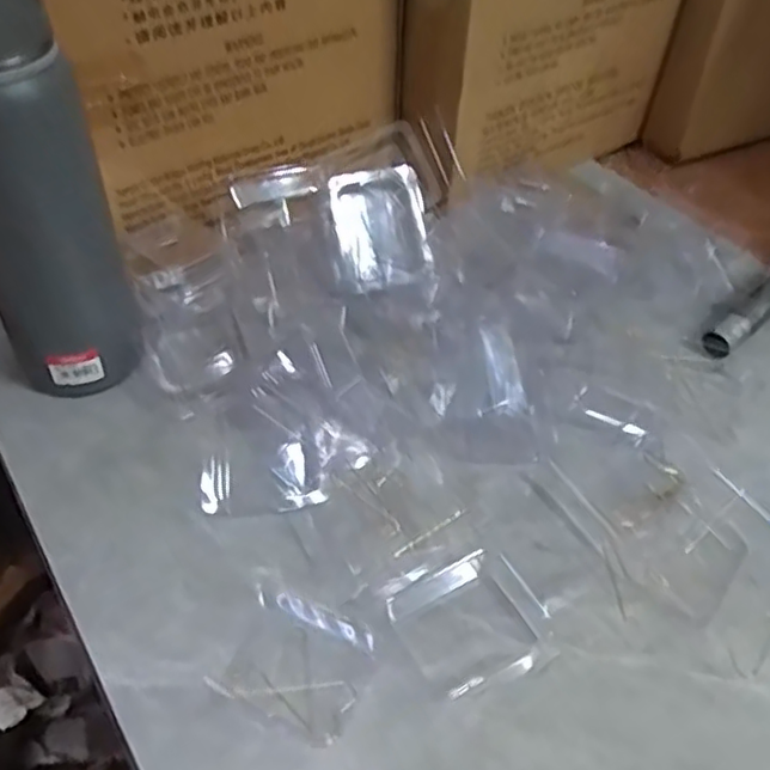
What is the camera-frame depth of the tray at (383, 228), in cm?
60.1
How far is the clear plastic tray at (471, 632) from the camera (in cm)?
40.8
